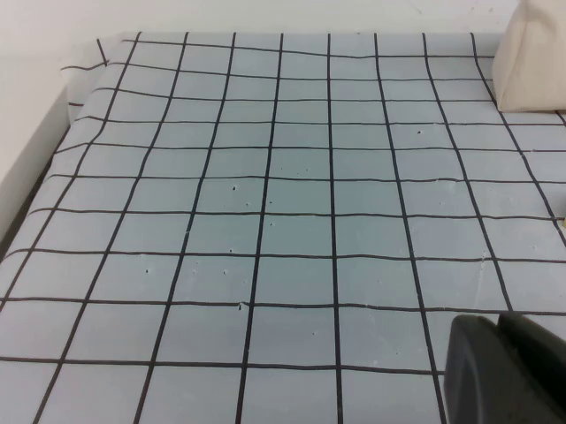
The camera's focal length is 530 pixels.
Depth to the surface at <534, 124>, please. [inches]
It's 18.1 in away.

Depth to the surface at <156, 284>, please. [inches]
It's 13.0 in away.

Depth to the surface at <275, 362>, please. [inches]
It's 11.3 in away.

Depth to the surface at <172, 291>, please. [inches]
It's 12.8 in away.

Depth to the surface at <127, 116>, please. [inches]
It's 19.3 in away.

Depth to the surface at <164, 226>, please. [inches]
It's 14.6 in away.

